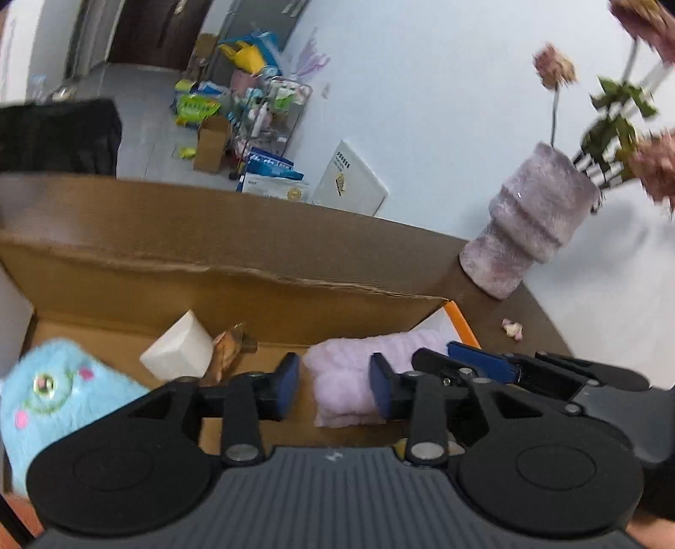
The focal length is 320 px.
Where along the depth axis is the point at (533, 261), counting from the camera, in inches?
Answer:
~16.5 in
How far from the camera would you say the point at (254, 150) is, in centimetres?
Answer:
~162.2 cm
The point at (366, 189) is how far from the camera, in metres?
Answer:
~1.115 m
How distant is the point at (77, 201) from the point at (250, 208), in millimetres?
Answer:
~190 mm
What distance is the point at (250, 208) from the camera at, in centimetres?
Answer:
~33.4 cm
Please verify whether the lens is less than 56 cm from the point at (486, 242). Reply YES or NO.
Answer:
YES
